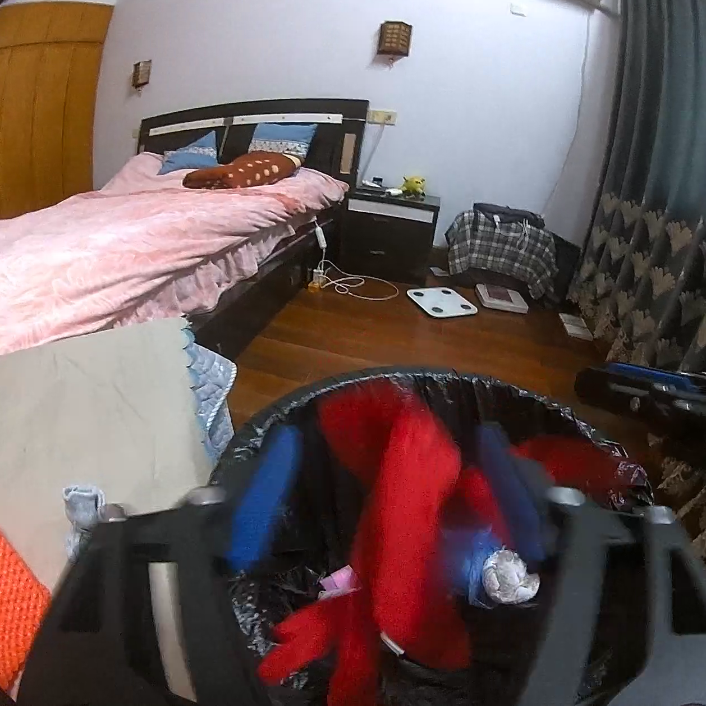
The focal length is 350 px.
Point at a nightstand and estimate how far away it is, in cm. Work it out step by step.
Position in the image: (390, 235)
Endpoints: (340, 225), (433, 242)
Span in the image = √((433 - 340)² + (242 - 225)²) = 95 px
Actual span ≈ 50.6 cm
Distance = focal length · actual span / span in the image = 350 · 50.6 / 95 = 186.4 cm
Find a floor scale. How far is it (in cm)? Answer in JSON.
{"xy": [441, 302], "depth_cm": 173.3}
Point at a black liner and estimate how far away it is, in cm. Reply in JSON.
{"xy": [441, 376], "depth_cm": 34.5}
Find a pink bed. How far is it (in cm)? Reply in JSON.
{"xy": [104, 257], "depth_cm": 56.2}
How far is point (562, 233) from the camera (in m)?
1.912
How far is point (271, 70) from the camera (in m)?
1.665
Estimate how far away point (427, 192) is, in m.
1.965
